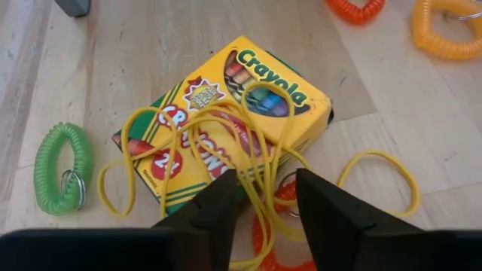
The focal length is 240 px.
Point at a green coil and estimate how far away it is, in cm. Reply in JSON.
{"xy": [59, 199], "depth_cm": 14.0}
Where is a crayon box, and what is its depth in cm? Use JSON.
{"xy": [243, 65], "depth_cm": 14.4}
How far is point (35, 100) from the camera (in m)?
0.185
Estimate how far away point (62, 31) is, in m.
0.215
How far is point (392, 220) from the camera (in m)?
0.060
